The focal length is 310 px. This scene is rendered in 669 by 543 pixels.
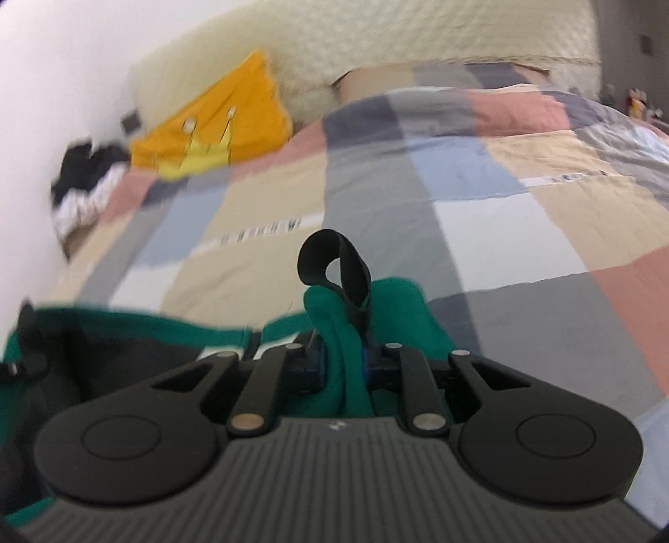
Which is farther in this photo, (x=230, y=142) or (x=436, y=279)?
(x=230, y=142)

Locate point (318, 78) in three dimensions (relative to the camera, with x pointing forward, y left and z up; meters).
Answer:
(0.875, 0.070, 0.580)

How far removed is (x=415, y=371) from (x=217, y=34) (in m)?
1.17

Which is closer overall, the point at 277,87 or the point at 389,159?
the point at 389,159

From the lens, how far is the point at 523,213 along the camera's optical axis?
37.6cm

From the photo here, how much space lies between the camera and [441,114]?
1.955 feet

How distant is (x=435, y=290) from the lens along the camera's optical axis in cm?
30.7

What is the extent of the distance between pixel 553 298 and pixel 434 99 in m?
0.52

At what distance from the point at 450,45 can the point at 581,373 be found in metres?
0.97

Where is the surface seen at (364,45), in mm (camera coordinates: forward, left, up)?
(802, -74, 671)

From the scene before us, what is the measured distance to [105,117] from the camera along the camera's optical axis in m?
1.07

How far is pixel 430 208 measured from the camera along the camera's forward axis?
42.5 centimetres

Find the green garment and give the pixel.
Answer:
(335, 318)

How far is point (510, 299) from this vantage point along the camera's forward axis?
273 mm

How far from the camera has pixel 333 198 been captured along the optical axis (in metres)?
0.51

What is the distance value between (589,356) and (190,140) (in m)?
1.08

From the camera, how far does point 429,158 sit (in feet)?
1.81

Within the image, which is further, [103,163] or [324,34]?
[103,163]
